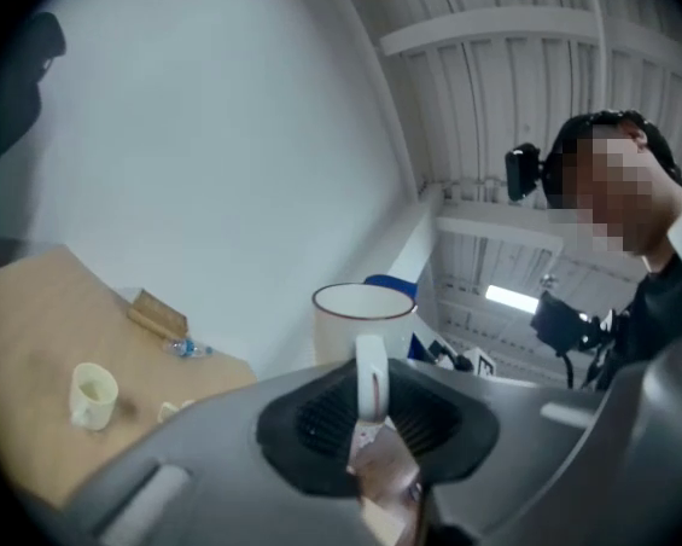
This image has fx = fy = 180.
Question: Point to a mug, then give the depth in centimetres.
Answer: (362, 323), 11.0 centimetres

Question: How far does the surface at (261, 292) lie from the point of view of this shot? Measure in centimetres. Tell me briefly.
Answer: About 91.3 centimetres from the camera.

